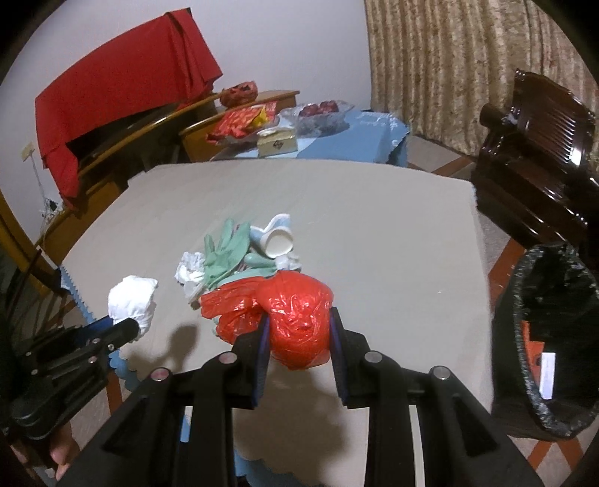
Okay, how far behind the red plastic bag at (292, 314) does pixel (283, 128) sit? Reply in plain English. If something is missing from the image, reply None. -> Just about 48.8 centimeters.
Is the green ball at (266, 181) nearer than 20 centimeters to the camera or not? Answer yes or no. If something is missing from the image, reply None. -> None
